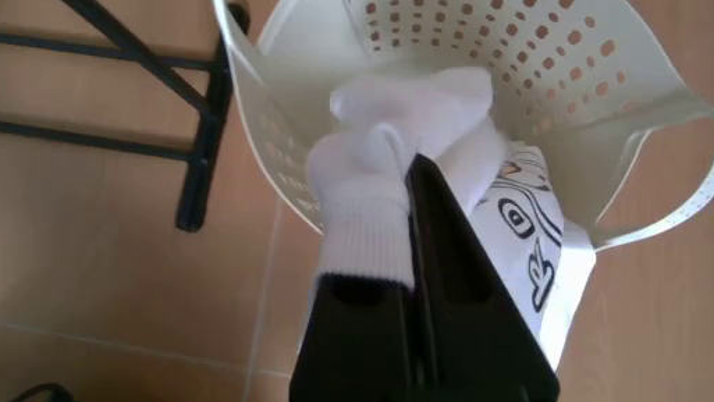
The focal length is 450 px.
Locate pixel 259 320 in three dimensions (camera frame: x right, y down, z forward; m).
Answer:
(-0.152, 0.185, 0.710)

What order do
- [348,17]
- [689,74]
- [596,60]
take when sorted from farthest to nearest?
[689,74] → [348,17] → [596,60]

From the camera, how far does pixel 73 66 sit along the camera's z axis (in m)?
0.795

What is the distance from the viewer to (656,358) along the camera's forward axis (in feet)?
2.219

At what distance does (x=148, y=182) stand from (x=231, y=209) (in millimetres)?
152

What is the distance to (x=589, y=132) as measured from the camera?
0.510 metres

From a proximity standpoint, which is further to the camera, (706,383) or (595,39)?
(706,383)

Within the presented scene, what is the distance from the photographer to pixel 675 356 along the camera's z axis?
674 millimetres

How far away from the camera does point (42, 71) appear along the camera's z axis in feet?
2.617

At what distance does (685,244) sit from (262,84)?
667 mm

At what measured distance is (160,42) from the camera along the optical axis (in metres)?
0.788

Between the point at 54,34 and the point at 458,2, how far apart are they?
2.356 feet

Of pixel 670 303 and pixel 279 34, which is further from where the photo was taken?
pixel 670 303

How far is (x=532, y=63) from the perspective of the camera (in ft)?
1.921

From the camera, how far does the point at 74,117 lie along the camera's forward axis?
0.781 metres

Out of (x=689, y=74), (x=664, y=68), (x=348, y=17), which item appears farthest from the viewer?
(x=689, y=74)

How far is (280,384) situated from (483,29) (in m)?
0.590

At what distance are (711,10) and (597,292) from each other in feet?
1.654

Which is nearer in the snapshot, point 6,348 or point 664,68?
point 664,68

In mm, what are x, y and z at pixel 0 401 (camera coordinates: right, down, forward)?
(-559, 314, 718)

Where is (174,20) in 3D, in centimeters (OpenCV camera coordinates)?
(-32.5, -32.2, 79.4)

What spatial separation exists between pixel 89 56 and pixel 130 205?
0.286m

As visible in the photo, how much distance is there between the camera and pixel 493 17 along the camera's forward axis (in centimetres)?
56.9
